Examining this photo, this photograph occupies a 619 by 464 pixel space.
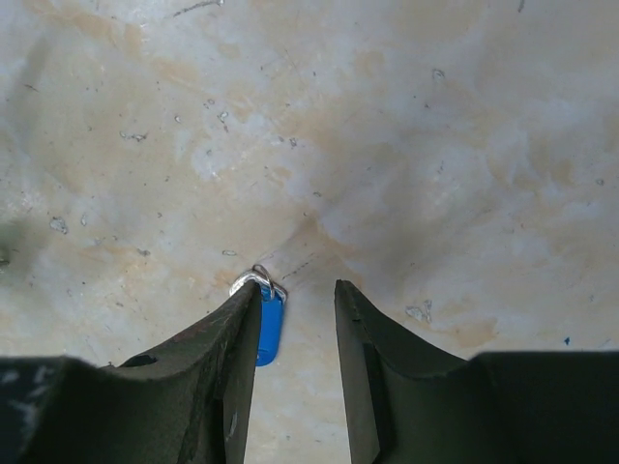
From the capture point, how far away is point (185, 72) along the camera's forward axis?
139 millimetres

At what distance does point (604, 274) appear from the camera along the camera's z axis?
14.4 centimetres

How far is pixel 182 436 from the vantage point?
2.24 inches

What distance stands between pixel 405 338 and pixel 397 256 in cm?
7.2

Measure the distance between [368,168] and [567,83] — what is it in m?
0.069

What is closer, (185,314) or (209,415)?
(209,415)

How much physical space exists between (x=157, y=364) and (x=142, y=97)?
0.379 feet

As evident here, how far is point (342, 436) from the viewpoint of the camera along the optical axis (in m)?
0.206

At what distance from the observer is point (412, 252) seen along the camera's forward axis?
0.504 ft

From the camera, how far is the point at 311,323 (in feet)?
0.581

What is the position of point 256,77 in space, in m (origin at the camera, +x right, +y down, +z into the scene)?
(-0.019, -0.057, 0.136)

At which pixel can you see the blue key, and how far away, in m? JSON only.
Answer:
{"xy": [270, 329], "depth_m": 0.179}

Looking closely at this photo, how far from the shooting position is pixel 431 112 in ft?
0.429

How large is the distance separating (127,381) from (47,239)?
0.180 meters

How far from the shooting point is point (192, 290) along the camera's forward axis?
0.181 metres

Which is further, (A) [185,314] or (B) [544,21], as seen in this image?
(A) [185,314]

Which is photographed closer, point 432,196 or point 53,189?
point 432,196

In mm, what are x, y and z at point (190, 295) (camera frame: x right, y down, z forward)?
(-58, 29, 182)
